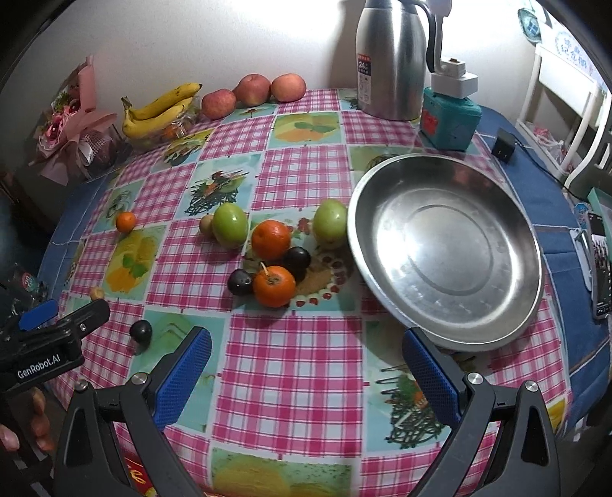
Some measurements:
[request] As a diptych made by cutting this image in two, which panel omits the part of the steel plate seen at <446, 333>, left or right?
[reply] left
[request] To push the green fruit seen at <330, 223> toward the dark plum seen at <140, 332>, should I put my hand on the left or right side of the green fruit seen at <330, 223>, as seen from the camera?
[reply] right
[request] Putting the dark plum seen at <140, 332> and the green fruit seen at <330, 223> in a lunchbox without changing their sideways order in the image, on which side does the dark plum seen at <140, 332> end up: right or left?
[reply] left
